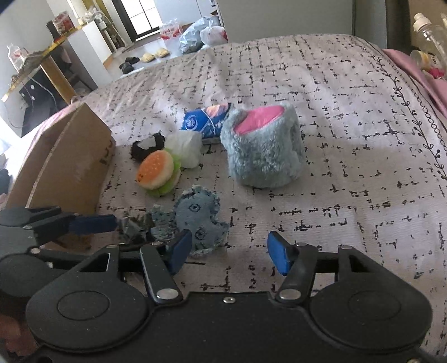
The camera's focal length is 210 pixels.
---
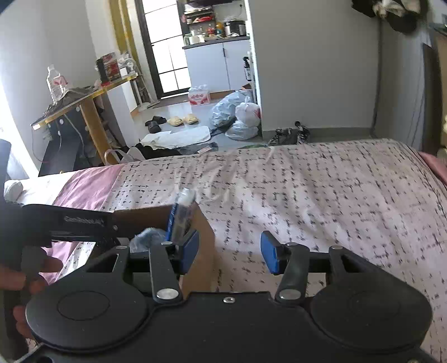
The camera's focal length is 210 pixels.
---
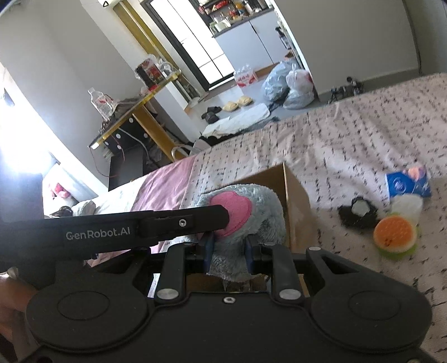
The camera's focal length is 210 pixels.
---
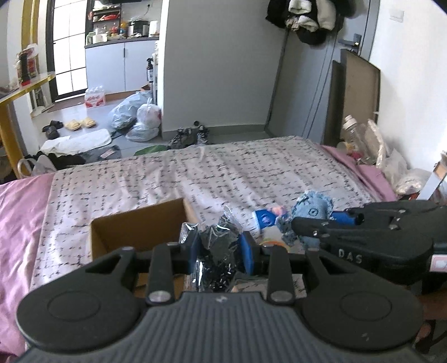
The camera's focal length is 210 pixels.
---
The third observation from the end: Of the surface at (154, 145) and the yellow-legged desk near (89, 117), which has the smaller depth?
yellow-legged desk near (89, 117)
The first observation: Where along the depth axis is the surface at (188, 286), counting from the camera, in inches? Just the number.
6.7
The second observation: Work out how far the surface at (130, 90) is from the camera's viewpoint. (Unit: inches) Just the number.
100.7
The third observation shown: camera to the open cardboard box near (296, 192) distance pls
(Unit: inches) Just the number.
10.0
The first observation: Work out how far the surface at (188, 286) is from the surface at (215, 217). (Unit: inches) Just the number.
2.7
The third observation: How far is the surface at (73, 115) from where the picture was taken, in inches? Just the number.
49.9
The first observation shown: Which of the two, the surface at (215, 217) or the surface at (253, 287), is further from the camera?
surface at (215, 217)
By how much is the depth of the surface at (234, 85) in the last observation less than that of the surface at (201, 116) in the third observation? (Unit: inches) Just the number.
38.1
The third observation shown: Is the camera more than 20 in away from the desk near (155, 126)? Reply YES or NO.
YES
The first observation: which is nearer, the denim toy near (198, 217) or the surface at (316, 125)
denim toy near (198, 217)
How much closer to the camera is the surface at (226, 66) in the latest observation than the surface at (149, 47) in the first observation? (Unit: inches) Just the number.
26.4
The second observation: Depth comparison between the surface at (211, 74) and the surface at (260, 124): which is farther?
surface at (211, 74)
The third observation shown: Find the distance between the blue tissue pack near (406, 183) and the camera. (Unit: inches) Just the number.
8.6
